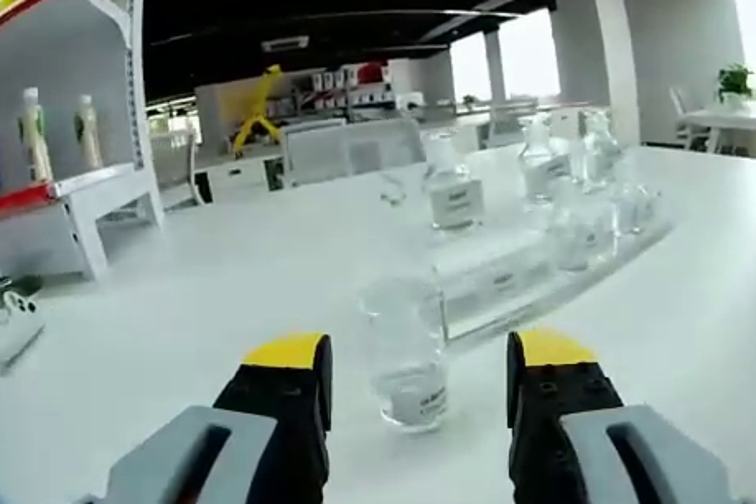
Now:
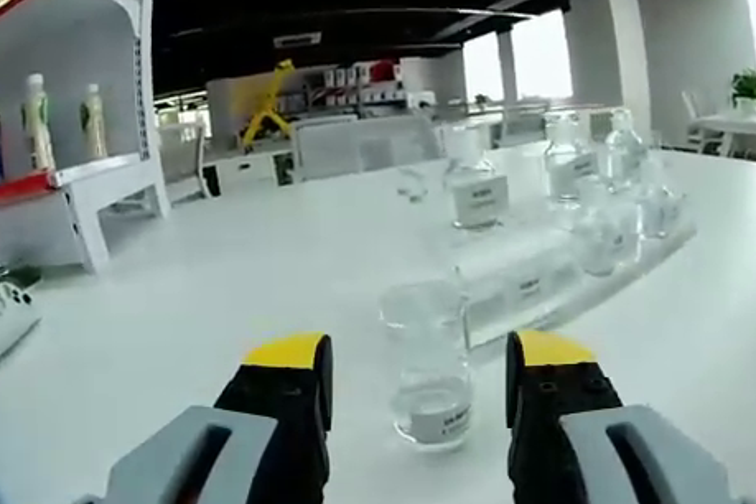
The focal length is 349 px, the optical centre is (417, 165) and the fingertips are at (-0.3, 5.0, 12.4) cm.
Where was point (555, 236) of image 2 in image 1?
[530, 235]
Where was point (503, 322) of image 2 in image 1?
[480, 315]
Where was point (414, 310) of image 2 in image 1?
[392, 303]
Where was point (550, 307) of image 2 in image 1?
[525, 301]
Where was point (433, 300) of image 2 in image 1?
[410, 294]
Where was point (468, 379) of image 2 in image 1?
[442, 364]
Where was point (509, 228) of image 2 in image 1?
[485, 228]
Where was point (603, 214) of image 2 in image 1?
[577, 215]
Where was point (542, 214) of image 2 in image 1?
[517, 215]
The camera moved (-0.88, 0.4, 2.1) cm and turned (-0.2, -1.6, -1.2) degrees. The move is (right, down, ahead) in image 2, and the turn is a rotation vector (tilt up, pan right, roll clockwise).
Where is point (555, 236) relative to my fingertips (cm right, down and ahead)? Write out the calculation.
Same point in image 1: (530, 235)
Lens distortion: too large to triangulate
Depth by eye ≈ 26.6 cm
Right of the camera ≈ 11.4 cm
Down from the camera ≈ 5.9 cm
From the fingertips = (right, down, depth) - fingertips = (11.4, 5.9, 26.6) - (-0.3, 5.0, 12.4) = (11.7, 0.9, 14.2) cm
Would closing now pinch that exact spot? no
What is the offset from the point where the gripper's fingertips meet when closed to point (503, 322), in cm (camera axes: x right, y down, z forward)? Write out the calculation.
Same point in image 1: (480, 315)
Lens distortion: too large to triangulate
Depth by eye ≈ 23.1 cm
Right of the camera ≈ 6.3 cm
Down from the camera ≈ 11.5 cm
From the fingertips = (right, down, depth) - fingertips = (6.3, 11.5, 23.1) - (-0.3, 5.0, 12.4) = (6.6, 6.5, 10.7) cm
Would closing now pinch that exact spot? no
